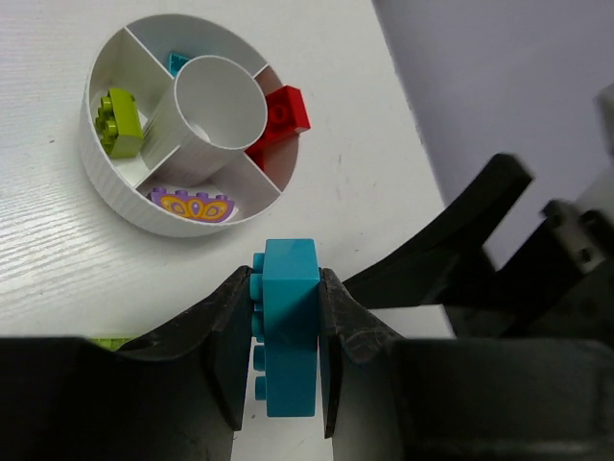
Behind pixel [447, 270], at a greater camera distance, sits pixel [299, 113], by 0.074 m.
Looking through the camera, pixel [331, 348] is about 0.075 m away.
Of pixel [548, 119] and pixel [420, 148], the shallower in depth is pixel [548, 119].
The distance between the camera and pixel [287, 380] comes out to 0.139 m.
